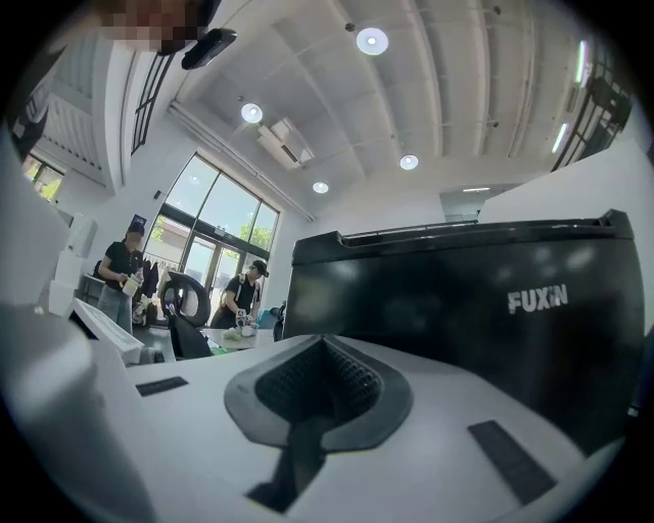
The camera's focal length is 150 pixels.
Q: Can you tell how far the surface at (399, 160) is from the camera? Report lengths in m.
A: 4.75 m
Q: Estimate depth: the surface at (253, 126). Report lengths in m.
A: 3.56 m
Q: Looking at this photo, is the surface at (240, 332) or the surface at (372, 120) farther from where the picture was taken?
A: the surface at (372, 120)
